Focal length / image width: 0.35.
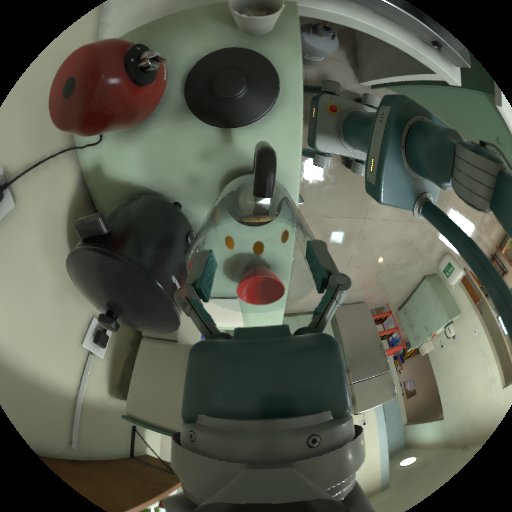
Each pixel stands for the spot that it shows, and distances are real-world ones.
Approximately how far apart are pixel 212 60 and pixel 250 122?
0.127 m

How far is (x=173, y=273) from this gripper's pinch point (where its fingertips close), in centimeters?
19.2

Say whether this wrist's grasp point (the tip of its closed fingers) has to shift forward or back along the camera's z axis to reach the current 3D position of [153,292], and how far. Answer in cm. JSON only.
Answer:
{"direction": "forward", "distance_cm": 9.3}

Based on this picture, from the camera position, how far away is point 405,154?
0.260 m

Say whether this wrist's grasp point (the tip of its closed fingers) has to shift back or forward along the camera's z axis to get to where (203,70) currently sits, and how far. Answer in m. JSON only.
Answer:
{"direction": "forward", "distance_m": 0.033}

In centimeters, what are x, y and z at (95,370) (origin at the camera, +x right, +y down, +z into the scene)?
(-40.5, 28.9, 25.0)

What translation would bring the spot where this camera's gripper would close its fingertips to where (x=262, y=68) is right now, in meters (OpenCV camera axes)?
(0.007, -0.273, 0.036)

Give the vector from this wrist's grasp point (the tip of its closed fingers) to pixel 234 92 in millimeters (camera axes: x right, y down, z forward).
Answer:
(-33, -230, 55)

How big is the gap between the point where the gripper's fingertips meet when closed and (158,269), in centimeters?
17.7

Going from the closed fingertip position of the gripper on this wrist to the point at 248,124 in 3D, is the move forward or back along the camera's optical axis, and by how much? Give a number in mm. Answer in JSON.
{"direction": "forward", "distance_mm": 102}

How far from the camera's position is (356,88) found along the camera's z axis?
2.105ft

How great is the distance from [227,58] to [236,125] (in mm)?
120

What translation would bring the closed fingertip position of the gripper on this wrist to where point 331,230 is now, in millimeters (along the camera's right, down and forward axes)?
(633, -214, 1281)

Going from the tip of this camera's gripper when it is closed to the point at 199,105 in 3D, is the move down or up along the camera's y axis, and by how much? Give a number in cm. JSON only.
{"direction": "up", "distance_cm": 22.9}

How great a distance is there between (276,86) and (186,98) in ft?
0.451

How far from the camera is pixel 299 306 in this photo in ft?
7.094

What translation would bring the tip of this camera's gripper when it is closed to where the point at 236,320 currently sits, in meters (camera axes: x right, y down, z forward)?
(-0.075, 0.240, 0.511)

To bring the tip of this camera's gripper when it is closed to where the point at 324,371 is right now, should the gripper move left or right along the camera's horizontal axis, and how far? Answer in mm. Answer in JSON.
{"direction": "right", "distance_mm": 18}

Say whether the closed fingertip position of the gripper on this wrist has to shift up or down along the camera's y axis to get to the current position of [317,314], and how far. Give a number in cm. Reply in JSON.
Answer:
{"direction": "down", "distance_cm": 2.8}

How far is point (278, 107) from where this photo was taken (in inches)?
8.58
